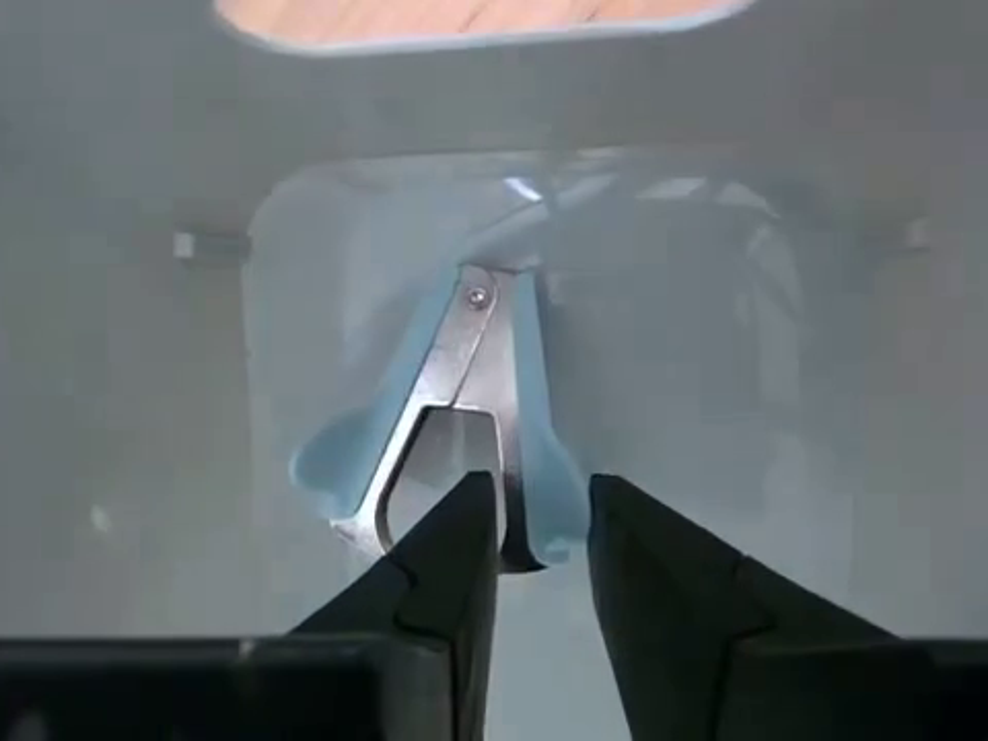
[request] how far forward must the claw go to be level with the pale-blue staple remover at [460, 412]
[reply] 0.013 meters.
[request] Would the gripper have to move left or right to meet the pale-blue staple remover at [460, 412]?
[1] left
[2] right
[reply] 1
